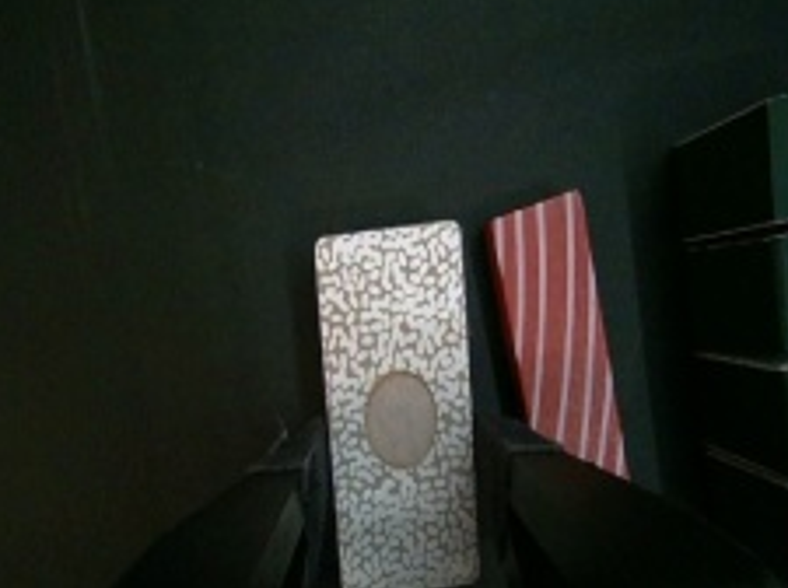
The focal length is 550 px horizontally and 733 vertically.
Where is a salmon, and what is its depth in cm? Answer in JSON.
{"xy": [579, 337], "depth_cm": 14.6}
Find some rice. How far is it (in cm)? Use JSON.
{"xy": [404, 407], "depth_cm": 13.6}
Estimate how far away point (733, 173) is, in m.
0.14
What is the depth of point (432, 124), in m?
0.15
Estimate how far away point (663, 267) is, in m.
0.16
